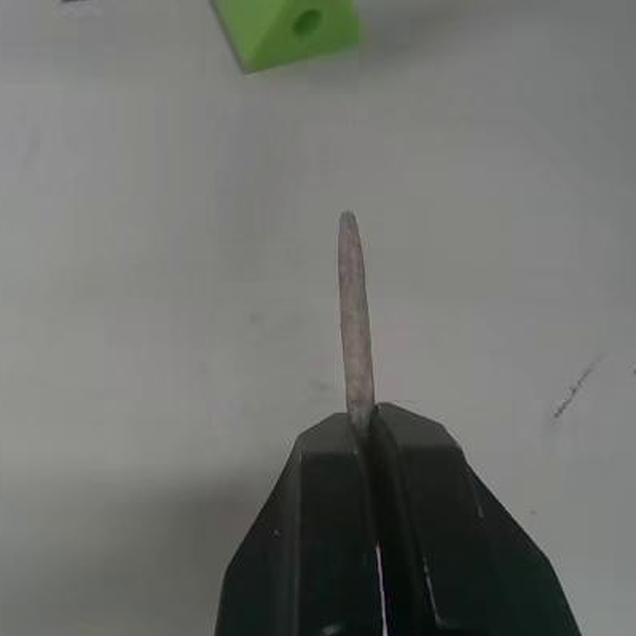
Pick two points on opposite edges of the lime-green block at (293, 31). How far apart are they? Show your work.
Real size ≈ 3.4 cm
Opposite edges: (223, 31), (359, 31)
Size in pixels = 359 − 223 = 136 px
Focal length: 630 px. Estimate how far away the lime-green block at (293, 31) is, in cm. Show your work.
Distance = focal length × real size / size in pixels = 630 × 3.4 / 136 = 15.8 cm
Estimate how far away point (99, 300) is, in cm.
13.2
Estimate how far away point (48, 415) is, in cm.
12.5
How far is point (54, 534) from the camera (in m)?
0.12
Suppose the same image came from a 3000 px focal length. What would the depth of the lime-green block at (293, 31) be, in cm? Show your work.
Distance = focal length × real size / size in pixels = 3000 × 3.4 / 136 = 75.0 cm
